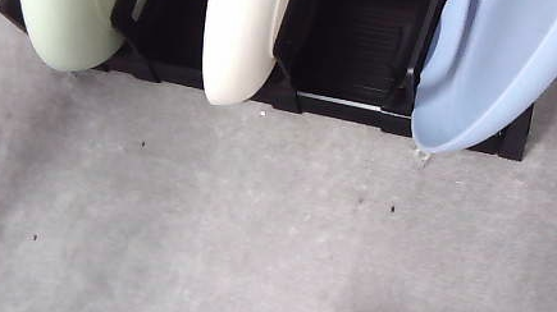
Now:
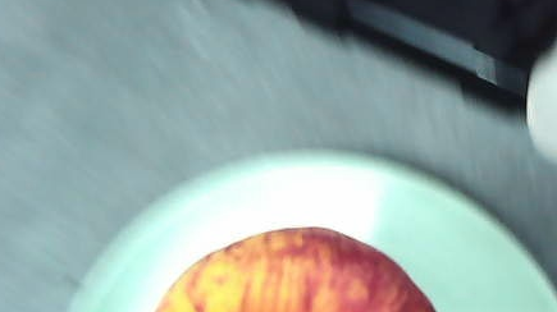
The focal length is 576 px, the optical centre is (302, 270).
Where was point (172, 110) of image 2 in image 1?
[71, 140]
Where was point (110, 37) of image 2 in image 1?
[34, 110]
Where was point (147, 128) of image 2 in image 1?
[60, 152]
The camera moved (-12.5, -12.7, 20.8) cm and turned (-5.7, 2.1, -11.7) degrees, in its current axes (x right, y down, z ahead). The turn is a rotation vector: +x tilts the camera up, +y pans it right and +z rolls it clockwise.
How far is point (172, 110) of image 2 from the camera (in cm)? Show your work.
Same point in image 1: (71, 140)
Lens distortion: small
Corrected for the turn = (71, 140) rotated by (5.7, -2.1, 11.7) degrees = (77, 27)
Parallax in x = 77 - 172 = -95 px
Pixels from centre = 77 - 302 = -225 px
Depth = (focal length · move right - pixels from centre · move ahead) / parallax = (576 · (-12.5) - (-225) · 20.8) / (-95) = (-7200 - (-4680)) / (-95) = -2520 / (-95) = 26.5 cm
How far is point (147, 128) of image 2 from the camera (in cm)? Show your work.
Same point in image 1: (60, 152)
Lens distortion: small
Corrected for the turn = (60, 152) rotated by (5.7, -2.1, 11.7) degrees = (64, 37)
Parallax in y = 37 - 128 = -91 px
Pixels from centre = 37 - 270 = -233 px
Depth = (focal length · move down - pixels from centre · move ahead) / parallax = (576 · (-12.7) - (-233) · 20.8) / (-91) = (-7315.2 - (-4846.4)) / (-91) = -2468.8 / (-91) = 27.1 cm
